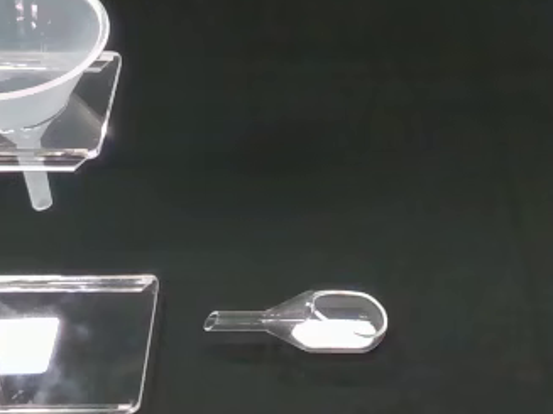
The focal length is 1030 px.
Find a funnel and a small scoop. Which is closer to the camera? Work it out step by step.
Funnel: at (2, 43), depth ~ 49.0 cm
Small scoop: at (328, 321), depth ~ 60.5 cm
Compare the depths: 49.0 < 60.5
Answer: funnel
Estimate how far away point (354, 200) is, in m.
0.691
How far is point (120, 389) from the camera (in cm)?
57.5
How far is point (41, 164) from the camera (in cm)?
45.5
